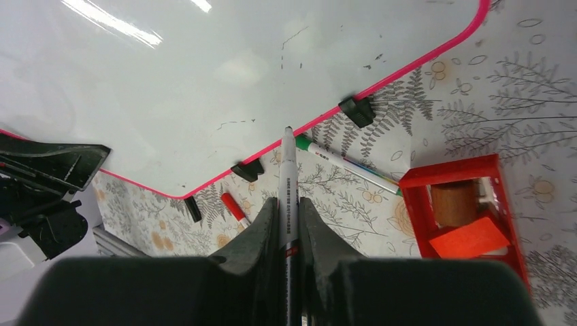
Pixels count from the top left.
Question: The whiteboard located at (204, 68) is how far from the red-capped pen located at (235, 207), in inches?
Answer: Roughly 8.2 in.

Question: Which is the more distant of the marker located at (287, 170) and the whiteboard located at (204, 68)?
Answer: The whiteboard.

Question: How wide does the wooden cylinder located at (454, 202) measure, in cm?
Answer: Roughly 3.2 cm.

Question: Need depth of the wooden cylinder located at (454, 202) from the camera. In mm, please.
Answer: Roughly 207 mm.

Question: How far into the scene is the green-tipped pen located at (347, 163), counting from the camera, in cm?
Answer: Roughly 27.9 cm.

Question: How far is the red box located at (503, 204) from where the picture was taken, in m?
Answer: Roughly 0.209 m.

